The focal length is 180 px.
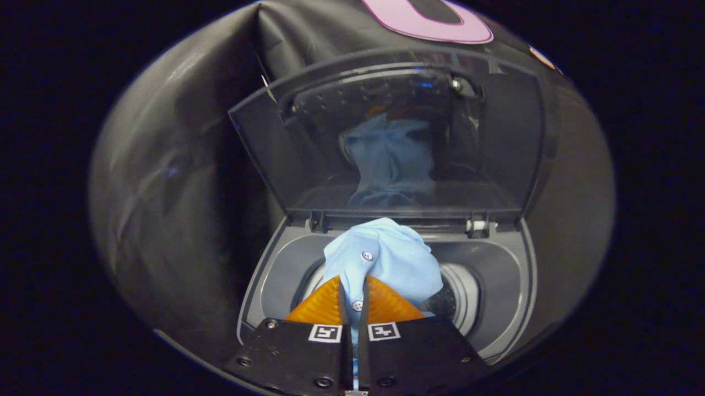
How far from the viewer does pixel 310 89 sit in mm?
138

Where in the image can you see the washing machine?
(506,285)

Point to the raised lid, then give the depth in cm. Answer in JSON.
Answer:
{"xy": [264, 143], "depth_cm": 20.3}

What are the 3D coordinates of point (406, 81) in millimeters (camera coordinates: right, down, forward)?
(42, -121, 113)

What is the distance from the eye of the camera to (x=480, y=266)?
0.161 m

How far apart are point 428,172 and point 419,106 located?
0.089 m

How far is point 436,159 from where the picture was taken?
0.573ft

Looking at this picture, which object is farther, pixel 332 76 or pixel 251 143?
pixel 251 143

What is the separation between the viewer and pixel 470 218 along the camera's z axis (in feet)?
0.635

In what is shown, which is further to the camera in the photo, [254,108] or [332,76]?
[254,108]

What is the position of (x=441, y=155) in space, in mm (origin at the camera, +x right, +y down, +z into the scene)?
(88, -60, 169)

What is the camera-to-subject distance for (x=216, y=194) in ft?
0.735

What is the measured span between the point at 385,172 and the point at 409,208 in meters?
0.061

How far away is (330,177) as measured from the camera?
0.231m

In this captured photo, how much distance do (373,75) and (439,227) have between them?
0.204 m

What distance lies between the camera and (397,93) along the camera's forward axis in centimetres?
12.6

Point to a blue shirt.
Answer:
(394, 258)

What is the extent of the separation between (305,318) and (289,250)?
6.92 inches

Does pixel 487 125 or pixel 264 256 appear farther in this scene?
pixel 264 256

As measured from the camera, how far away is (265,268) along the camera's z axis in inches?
9.43
